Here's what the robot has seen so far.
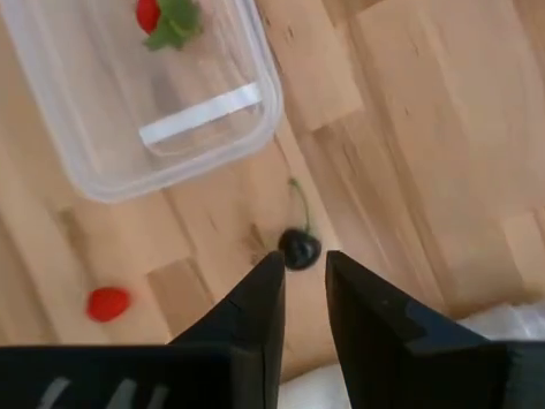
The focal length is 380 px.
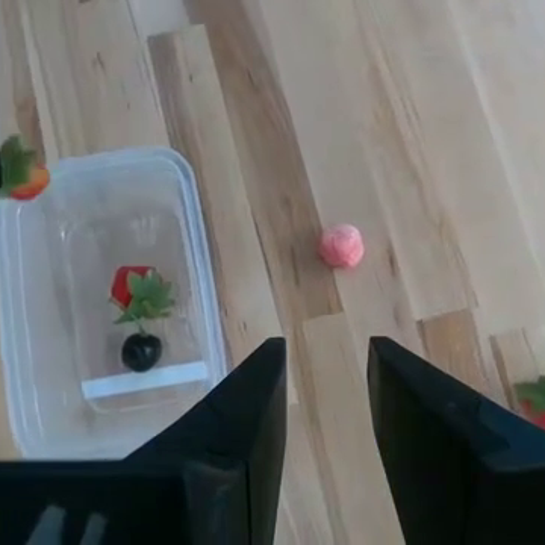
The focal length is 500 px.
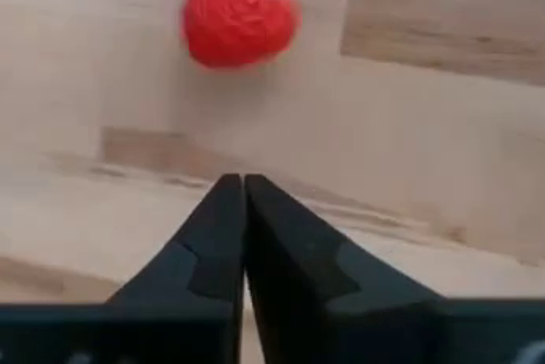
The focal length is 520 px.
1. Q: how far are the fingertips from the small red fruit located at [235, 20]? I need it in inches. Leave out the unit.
1.7
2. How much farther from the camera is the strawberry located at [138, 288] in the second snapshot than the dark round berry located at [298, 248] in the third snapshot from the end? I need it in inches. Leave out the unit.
3.0
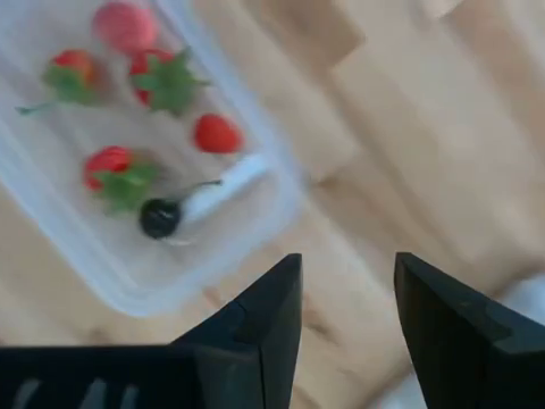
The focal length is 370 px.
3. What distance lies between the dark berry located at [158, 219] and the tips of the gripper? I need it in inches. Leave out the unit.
6.0
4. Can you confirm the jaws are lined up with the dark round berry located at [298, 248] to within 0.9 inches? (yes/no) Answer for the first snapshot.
No.
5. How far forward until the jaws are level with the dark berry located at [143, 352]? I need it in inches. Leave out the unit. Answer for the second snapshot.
6.9
